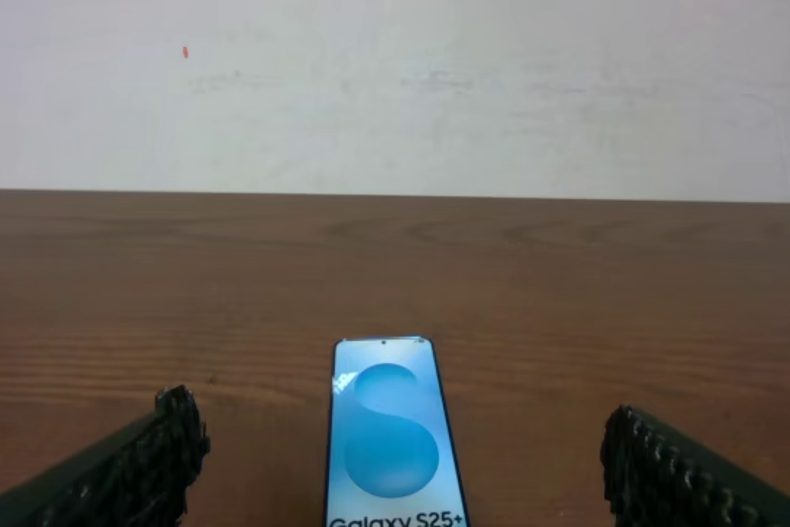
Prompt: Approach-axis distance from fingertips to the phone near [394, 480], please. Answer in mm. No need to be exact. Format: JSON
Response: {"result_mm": 110}

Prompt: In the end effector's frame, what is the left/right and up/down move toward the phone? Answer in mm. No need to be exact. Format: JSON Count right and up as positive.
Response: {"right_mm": -5, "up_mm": -148}

